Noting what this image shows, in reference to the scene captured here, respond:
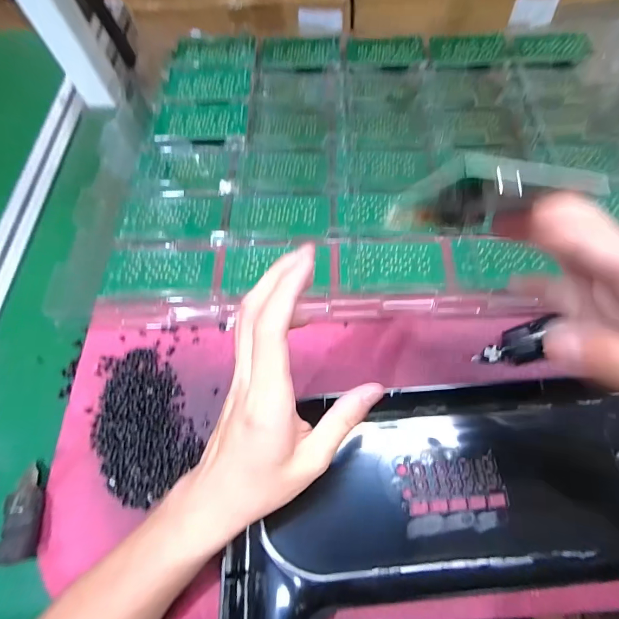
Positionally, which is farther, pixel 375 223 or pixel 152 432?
pixel 375 223

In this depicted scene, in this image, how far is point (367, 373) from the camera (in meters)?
0.34

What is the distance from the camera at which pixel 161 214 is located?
0.43 meters

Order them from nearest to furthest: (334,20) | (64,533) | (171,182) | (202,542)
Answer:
(202,542), (64,533), (171,182), (334,20)

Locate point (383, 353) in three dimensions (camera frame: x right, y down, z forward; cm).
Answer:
(7.2, 4.2, 34.8)

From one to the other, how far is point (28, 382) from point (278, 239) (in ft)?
0.87

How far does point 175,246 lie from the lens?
41.2 centimetres

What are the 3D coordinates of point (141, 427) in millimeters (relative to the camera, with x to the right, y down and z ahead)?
(-136, 100, 330)

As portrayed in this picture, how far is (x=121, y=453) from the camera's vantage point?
32.4 cm

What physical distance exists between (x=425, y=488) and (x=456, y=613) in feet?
0.28

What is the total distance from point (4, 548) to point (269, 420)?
0.26 metres

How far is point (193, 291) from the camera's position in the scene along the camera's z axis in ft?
1.27

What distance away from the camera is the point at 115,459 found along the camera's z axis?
0.33m

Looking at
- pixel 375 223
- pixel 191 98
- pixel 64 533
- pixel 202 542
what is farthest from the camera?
pixel 191 98

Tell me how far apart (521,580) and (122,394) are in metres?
0.35

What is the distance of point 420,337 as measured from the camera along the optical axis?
0.35 meters

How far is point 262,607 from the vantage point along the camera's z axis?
10.39 inches

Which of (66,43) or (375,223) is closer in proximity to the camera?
(375,223)

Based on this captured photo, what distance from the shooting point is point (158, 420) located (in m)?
0.33

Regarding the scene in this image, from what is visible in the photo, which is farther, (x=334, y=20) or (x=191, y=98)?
(x=334, y=20)

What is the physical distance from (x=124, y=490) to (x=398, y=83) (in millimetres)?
553

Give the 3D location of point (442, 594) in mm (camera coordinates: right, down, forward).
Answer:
(99, 210, 260)

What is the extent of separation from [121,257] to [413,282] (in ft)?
0.96
